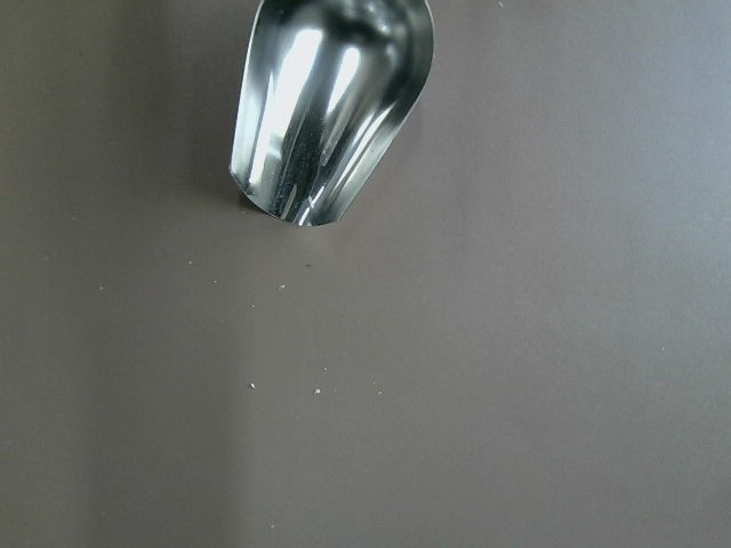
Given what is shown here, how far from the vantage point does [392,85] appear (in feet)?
0.950

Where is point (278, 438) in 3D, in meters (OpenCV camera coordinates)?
(-0.054, 0.102, 0.322)

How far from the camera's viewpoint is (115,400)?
315 millimetres

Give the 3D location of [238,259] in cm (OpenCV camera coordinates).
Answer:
(-7.8, -0.8, 31.8)

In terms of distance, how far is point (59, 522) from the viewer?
315 mm

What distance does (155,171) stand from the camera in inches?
12.35

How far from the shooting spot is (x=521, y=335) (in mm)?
331

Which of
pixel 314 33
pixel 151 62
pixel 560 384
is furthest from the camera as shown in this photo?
pixel 560 384

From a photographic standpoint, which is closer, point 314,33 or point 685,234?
point 314,33

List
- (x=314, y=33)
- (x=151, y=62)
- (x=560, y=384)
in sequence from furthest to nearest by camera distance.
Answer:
1. (x=560, y=384)
2. (x=151, y=62)
3. (x=314, y=33)

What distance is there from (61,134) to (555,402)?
1.119 feet

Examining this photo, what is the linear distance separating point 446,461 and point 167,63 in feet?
0.968

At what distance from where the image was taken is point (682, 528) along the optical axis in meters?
0.340

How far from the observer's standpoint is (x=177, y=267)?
31.6cm

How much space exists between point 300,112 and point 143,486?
24.1cm

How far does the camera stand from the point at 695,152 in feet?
1.100

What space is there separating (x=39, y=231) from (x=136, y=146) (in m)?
0.075

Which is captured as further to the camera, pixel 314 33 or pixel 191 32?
pixel 191 32

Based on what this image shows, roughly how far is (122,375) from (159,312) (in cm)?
4.3

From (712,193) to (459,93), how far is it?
0.175m

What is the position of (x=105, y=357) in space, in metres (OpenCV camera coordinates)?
(-0.156, 0.051, 0.314)

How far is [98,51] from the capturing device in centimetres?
31.0

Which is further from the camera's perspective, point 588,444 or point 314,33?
point 588,444
